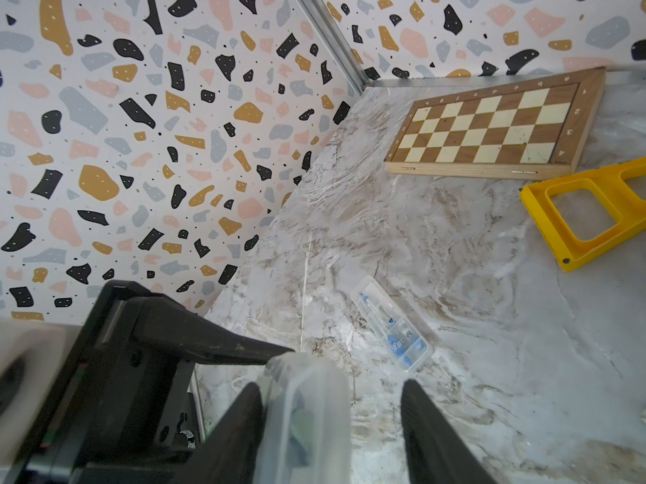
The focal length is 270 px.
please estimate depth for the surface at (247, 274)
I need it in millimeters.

615mm

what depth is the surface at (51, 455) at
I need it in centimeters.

10.7cm

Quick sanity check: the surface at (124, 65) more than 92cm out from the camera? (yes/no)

No

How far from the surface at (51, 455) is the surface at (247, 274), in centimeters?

51.2cm

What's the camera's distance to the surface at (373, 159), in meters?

0.509m

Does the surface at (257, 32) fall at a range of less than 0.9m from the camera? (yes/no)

Yes

